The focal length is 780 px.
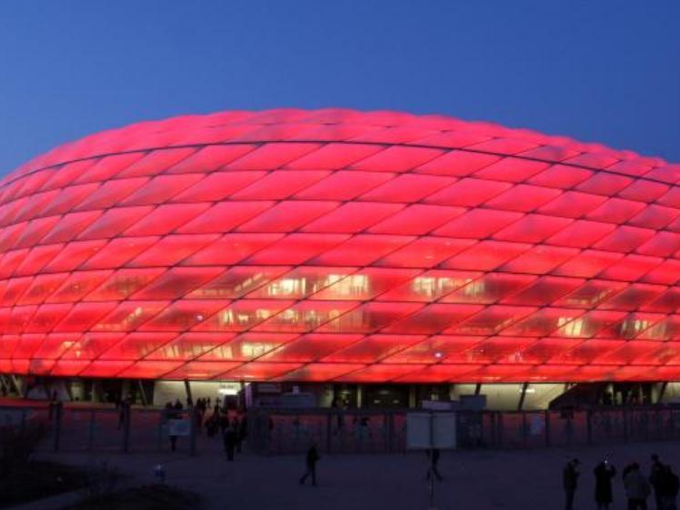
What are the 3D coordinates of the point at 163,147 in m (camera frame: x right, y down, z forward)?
(-9.87, -6.00, 44.21)

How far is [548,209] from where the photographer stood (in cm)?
4251

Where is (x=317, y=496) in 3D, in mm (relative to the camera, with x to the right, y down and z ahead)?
(-477, 5258, 16886)

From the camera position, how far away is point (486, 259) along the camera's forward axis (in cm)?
4089

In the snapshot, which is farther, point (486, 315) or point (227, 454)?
point (486, 315)

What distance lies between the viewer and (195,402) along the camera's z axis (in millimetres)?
42016

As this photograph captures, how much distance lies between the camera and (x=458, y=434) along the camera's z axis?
26.0 meters

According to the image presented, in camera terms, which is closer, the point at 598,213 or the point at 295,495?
the point at 295,495

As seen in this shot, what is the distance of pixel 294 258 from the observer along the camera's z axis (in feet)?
131

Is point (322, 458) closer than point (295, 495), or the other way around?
point (295, 495)

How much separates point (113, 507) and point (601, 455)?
16392 millimetres

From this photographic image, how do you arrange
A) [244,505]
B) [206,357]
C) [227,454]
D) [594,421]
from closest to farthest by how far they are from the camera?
[244,505] < [227,454] < [594,421] < [206,357]

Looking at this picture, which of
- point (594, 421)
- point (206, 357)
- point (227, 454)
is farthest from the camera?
point (206, 357)

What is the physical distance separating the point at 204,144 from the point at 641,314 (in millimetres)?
26969

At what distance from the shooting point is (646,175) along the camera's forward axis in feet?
153

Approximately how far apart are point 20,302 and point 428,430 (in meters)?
39.6

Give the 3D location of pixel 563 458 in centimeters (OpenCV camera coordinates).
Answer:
(698, 636, 2380)

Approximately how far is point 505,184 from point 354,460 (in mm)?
22859

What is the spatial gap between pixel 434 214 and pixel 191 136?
14501 millimetres

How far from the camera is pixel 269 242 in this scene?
4019cm

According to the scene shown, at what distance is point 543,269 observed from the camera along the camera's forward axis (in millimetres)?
41792

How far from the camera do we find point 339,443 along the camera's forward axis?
25.5 meters

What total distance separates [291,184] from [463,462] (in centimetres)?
2149
